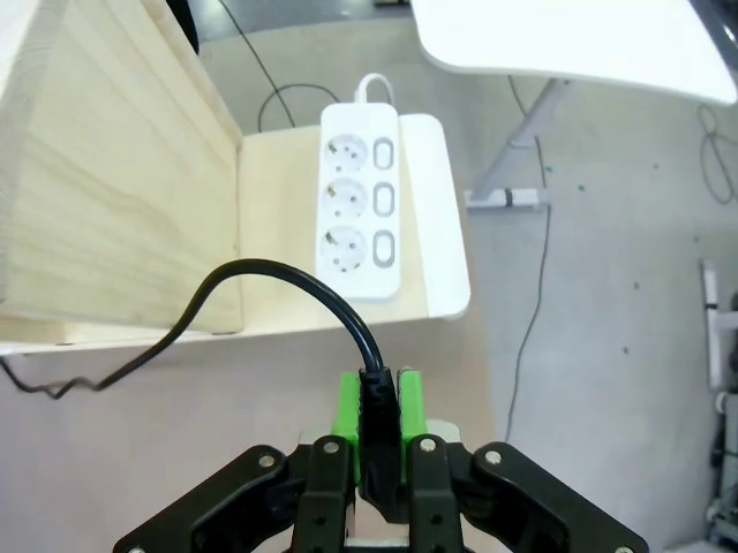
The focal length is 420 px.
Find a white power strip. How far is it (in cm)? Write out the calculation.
Location: (358, 229)
Opposite edges: (317, 201), (399, 201)
Size in the image = 399 − 317 = 82 px
Real size ≈ 6.7 cm
Distance = focal length × real size ÷ size in the image = 420 × 6.7 ÷ 82 = 34.3 cm
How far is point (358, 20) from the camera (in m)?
1.469
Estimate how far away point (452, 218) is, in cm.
37.1
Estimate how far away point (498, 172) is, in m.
1.081
